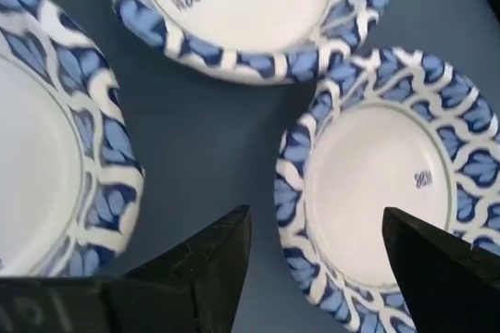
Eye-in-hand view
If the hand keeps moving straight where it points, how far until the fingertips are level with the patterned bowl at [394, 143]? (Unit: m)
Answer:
0.128
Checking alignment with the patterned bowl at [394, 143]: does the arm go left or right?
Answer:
right
